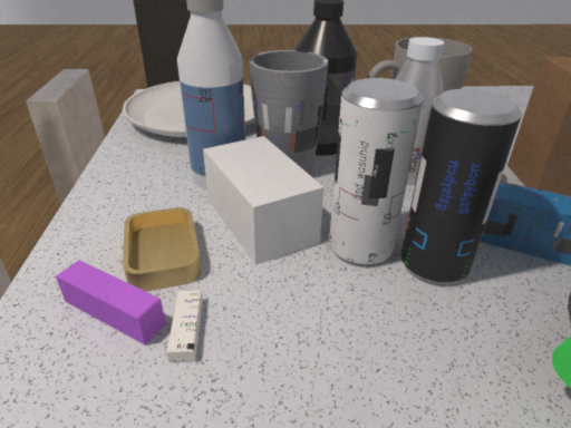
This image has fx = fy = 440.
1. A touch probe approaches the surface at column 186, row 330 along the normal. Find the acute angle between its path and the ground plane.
90 deg
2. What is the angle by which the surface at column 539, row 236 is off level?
90 deg
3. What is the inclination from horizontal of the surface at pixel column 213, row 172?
89 deg
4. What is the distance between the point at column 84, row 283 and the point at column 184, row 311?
6.9 cm
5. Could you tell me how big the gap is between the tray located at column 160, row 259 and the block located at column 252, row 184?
2.7 cm
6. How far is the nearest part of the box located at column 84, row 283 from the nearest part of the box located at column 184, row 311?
0.6 cm
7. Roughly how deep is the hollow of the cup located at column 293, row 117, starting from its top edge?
11.2 cm
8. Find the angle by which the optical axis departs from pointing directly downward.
55 deg
